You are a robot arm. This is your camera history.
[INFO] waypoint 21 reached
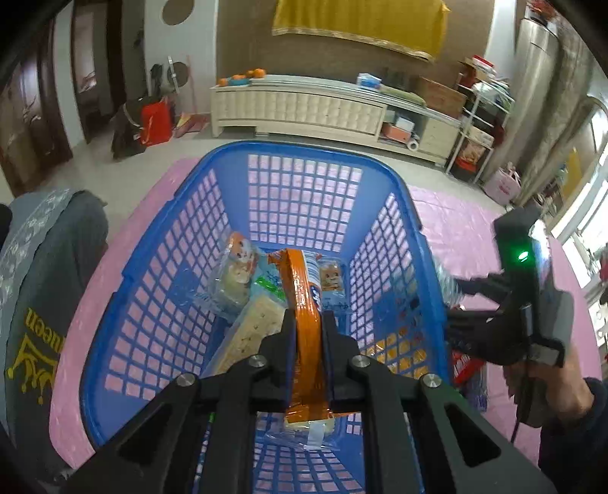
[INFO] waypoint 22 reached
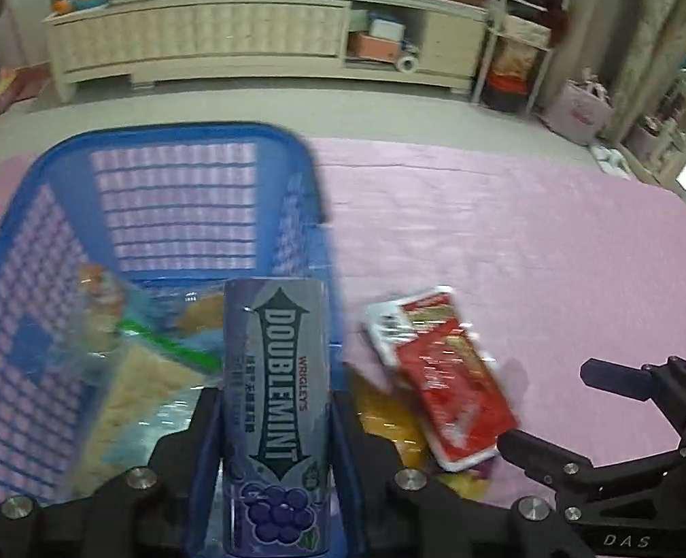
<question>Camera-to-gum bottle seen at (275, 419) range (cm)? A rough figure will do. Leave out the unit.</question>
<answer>10</answer>
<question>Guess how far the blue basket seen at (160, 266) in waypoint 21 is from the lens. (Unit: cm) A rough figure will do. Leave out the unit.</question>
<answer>12</answer>
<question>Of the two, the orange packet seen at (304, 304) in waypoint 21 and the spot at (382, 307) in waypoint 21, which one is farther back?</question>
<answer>spot at (382, 307) in waypoint 21</answer>
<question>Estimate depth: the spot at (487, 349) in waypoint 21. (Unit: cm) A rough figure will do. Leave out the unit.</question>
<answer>11</answer>
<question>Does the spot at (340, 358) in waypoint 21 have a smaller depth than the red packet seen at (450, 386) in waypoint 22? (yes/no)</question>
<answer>Yes</answer>
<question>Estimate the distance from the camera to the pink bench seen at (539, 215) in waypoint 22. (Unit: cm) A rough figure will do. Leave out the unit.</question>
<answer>42</answer>
